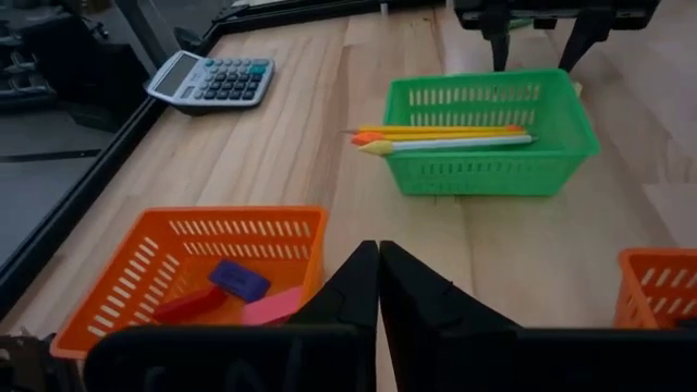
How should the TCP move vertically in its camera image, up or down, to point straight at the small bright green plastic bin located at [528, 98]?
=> Up
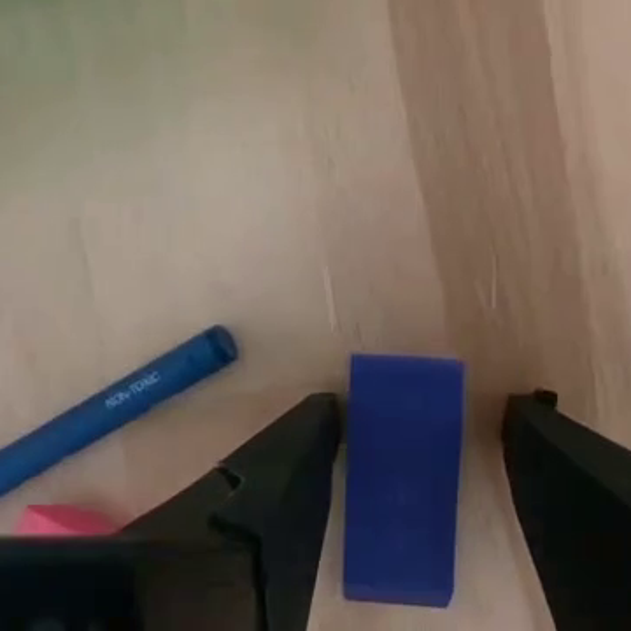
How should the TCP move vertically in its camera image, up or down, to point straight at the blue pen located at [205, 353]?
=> Up
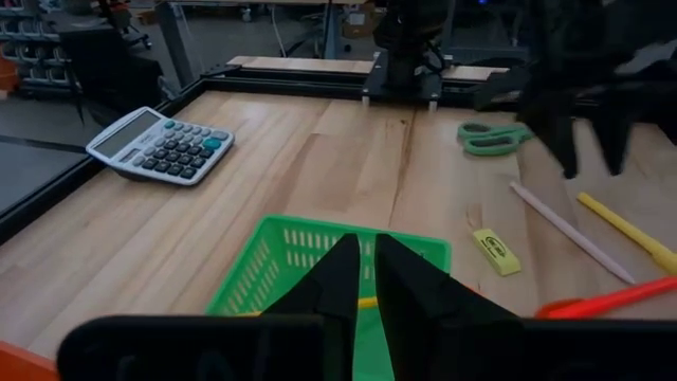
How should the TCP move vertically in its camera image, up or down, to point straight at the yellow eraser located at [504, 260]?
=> Down
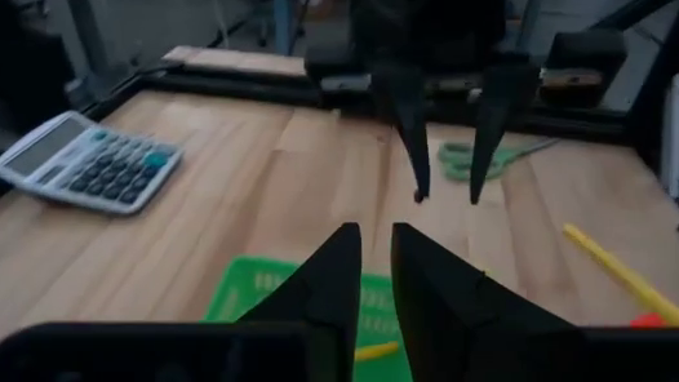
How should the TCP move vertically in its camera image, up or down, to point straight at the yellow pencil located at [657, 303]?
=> Down
